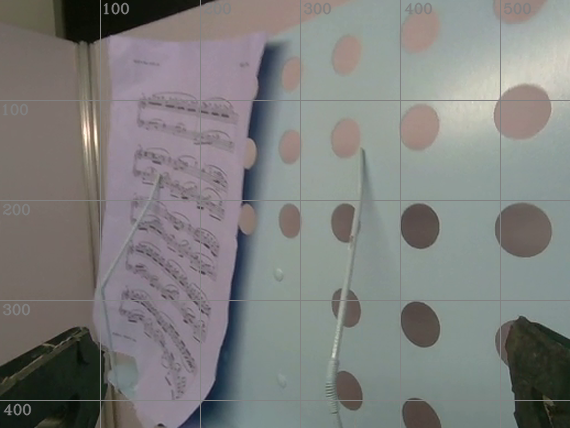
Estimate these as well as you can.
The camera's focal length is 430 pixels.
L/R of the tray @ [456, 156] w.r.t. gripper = right
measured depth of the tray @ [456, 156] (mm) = 172
